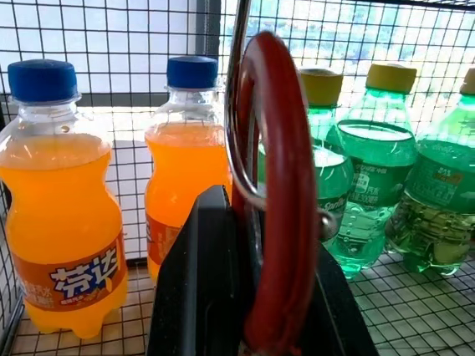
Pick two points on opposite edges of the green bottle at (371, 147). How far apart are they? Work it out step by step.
Real span ≈ 15.8 cm
Edges: (371, 65), (371, 265)
Span in pixels = 265 − 65 = 200 px
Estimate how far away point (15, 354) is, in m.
0.200
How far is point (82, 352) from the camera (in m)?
0.206
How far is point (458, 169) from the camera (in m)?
0.244
